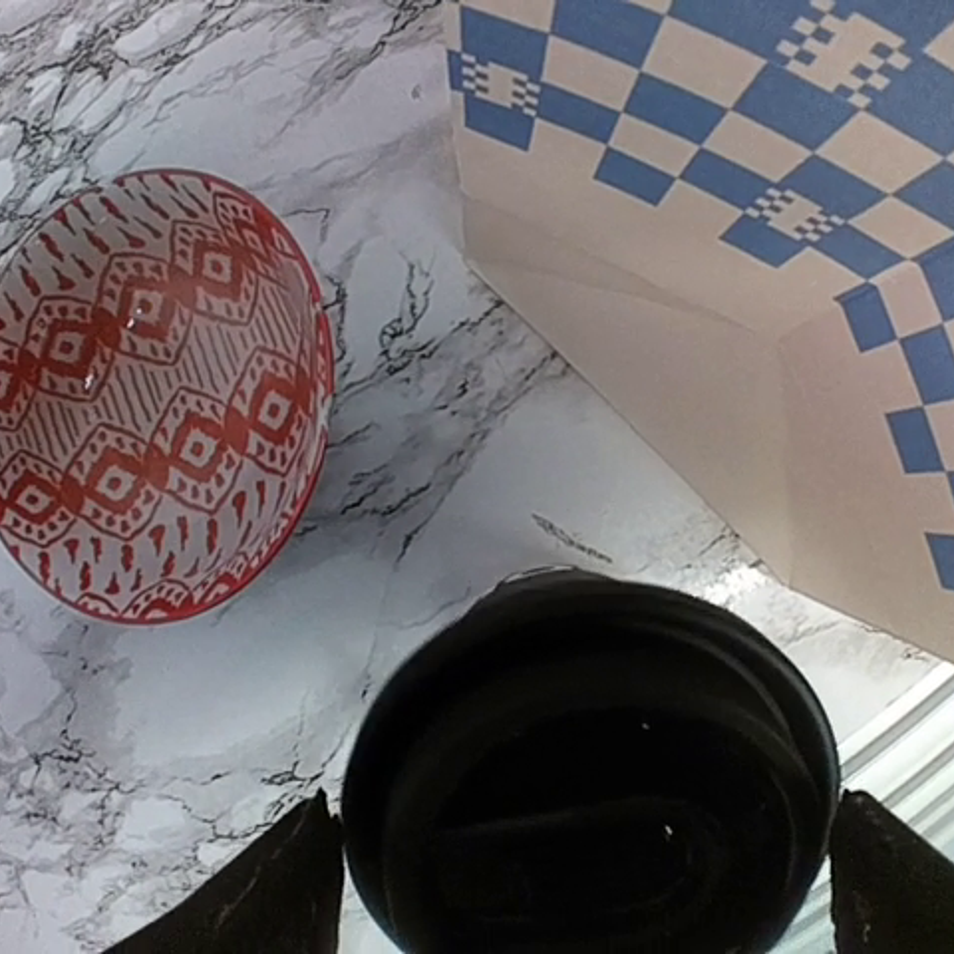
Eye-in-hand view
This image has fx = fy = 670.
1. how far sideways is the paper bag near (869, 249) from the tool tip
I need it in inches.
My estimate is 1.7 inches to the right.
2. how far away is the paper bag near (869, 249) from the camera in this shot
I need it in inches.
It's roughly 3.6 inches from the lens.
